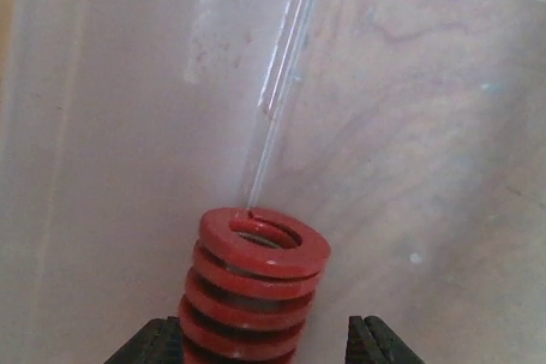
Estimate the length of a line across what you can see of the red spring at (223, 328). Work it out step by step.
Real size ≈ 2.7 cm
Edge pixels: (179, 313), (294, 353)
Size in the image = √((294 − 179)² + (353 − 313)²) = 122 px
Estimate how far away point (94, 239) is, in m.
0.150
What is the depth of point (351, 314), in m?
0.119
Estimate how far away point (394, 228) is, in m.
0.112
